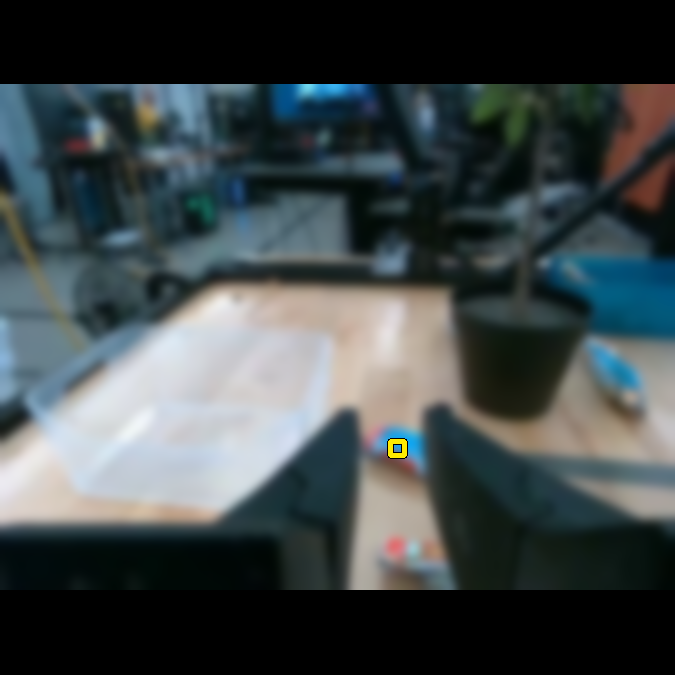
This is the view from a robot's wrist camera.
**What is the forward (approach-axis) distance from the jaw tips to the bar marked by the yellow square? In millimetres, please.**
212 mm.

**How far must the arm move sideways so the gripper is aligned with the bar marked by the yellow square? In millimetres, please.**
Right 30 mm.

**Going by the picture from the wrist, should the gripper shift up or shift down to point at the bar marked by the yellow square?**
Down.

